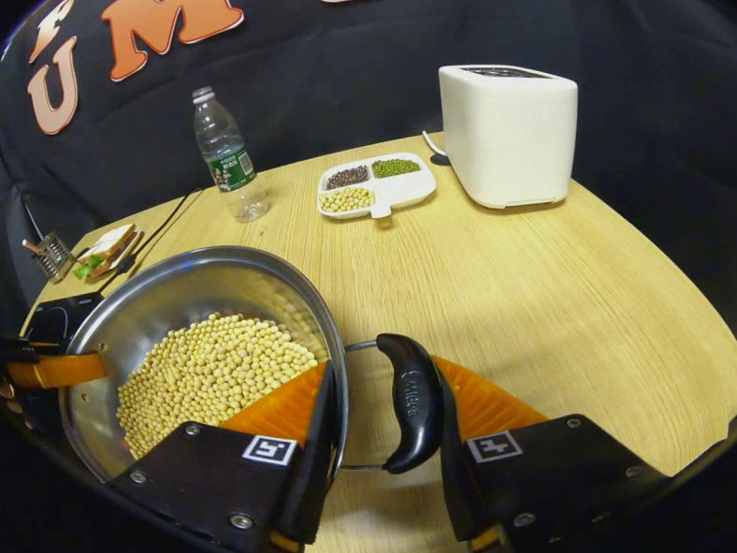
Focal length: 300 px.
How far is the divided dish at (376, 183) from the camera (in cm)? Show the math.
Real span ~ 16.1 cm
Opposite edges: (317, 201), (432, 174)
Apparent span = sqrt((432 - 317)**2 + (201 - 174)**2) = 118 px
Depth = focal length * real span / apparent span = 300 * 16.1 / 118 = 40.9 cm
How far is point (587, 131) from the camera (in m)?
0.636
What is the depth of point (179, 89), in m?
0.490
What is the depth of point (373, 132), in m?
0.647
